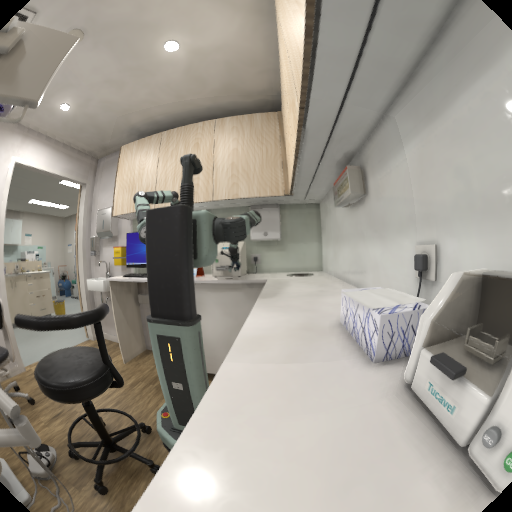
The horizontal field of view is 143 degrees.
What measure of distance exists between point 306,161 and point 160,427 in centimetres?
149.0

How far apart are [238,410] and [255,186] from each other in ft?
4.96

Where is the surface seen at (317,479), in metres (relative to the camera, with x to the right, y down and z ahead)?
(0.049, 0.179, 0.088)

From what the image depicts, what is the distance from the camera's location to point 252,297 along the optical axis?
142.1cm

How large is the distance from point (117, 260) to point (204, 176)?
133.5cm

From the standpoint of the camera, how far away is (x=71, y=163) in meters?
1.63

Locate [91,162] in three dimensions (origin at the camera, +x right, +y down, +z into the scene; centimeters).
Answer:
(-224.4, -127.6, 196.4)

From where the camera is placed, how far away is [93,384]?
483 millimetres

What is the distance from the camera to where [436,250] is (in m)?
0.34

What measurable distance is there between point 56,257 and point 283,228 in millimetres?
6932

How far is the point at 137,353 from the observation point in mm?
1834

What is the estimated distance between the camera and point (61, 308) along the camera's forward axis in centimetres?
266.3

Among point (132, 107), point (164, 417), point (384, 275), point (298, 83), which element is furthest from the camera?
point (132, 107)

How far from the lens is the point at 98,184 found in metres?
2.08

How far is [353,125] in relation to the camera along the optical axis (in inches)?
21.81

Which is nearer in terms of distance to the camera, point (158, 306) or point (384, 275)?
point (384, 275)

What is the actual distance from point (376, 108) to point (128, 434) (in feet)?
5.93

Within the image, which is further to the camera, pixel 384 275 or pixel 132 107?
pixel 132 107

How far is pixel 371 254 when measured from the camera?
0.73 meters

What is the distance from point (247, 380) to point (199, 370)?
0.52 meters

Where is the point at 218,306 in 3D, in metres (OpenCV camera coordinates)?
(-0.274, 0.369, 1.454)

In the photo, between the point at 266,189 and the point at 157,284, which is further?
the point at 266,189

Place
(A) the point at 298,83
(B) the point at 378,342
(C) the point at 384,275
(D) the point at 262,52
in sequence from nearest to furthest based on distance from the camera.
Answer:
1. (B) the point at 378,342
2. (A) the point at 298,83
3. (C) the point at 384,275
4. (D) the point at 262,52
